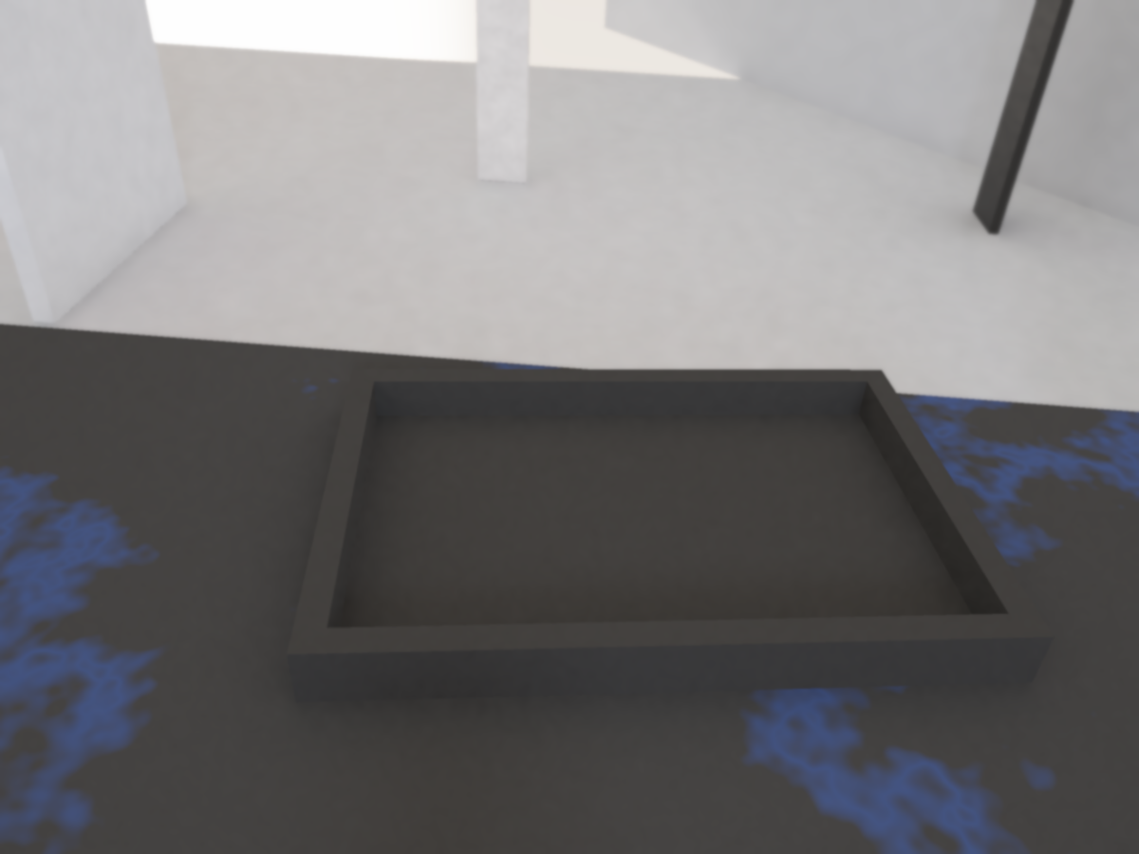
the spot at pixel column 612, row 791 depth - 197 millimetres
estimated depth of the spot at pixel column 129, row 24 - 2410 millimetres
the spot at pixel column 242, row 283 z distance from camera - 2407 millimetres
depth at the spot at pixel column 301, row 431 - 297 millimetres
the spot at pixel column 220, row 363 or the spot at pixel column 729, row 343 farther away - The spot at pixel column 729, row 343
